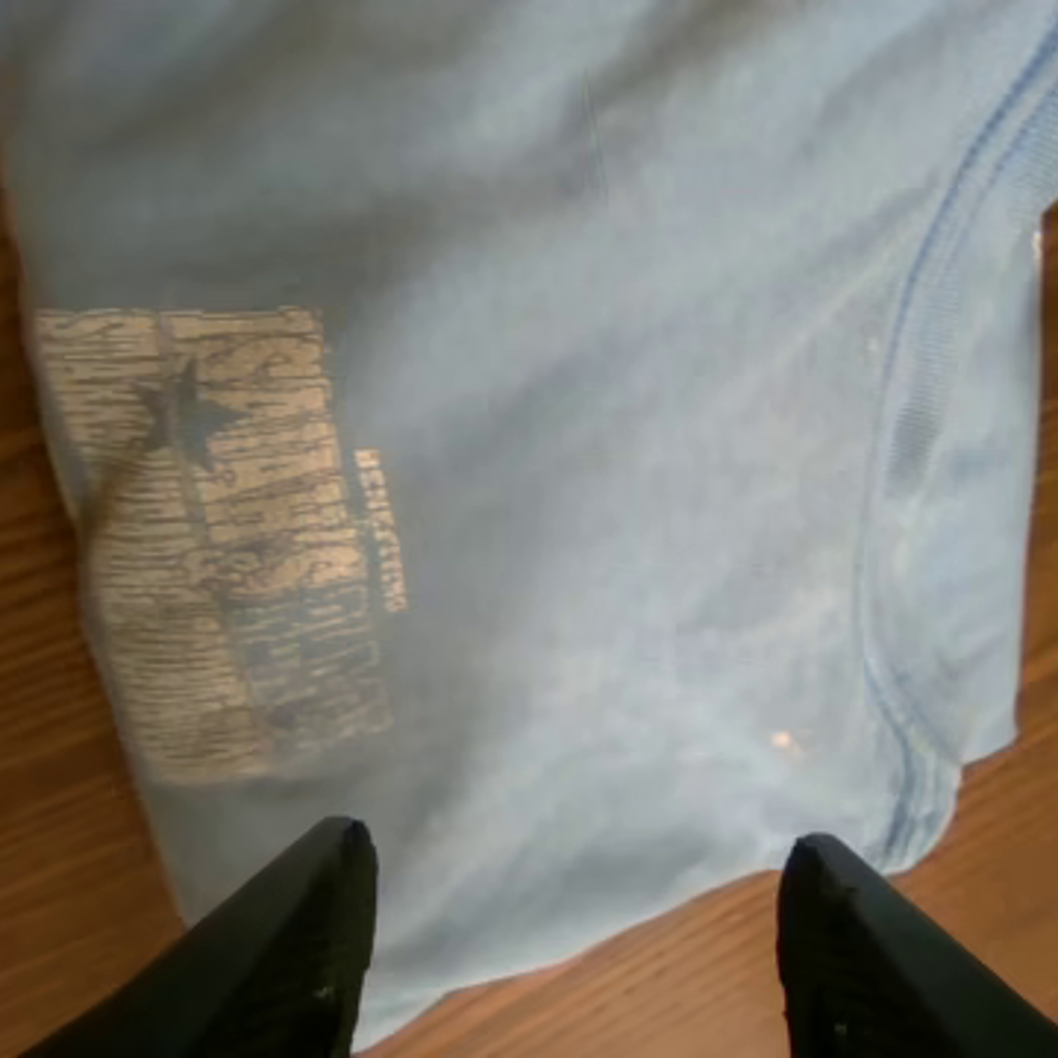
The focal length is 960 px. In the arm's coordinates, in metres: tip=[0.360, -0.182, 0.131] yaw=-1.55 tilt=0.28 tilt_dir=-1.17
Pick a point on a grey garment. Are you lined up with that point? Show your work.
Grey garment: pixel (533, 310)
Where the gripper would land: (448, 533)
Offset right in the picture: about 0.017 m
Offset up in the picture: about 0.042 m
Picture right, in the arm's axes = (cos(yaw), sin(yaw)) = (cos(-1.55), sin(-1.55)) = (0.021, -1.000)
Picture up, in the arm's axes = (-sin(yaw), cos(yaw)) = (1.000, 0.021)
Move = offset right * picture right + offset up * picture up = 0.017 * (0.021, -1.000) + 0.042 * (1.000, 0.021) = (0.042, -0.016) m
Target = tip + move = (0.360, -0.182) + (0.042, -0.016) = (0.402, -0.198) m
Distance to move = sqrt(0.042^2 + (-0.016)^2) = 0.045 m
Lined up (within 0.02 m)? 0.045 >= 0.02, so no
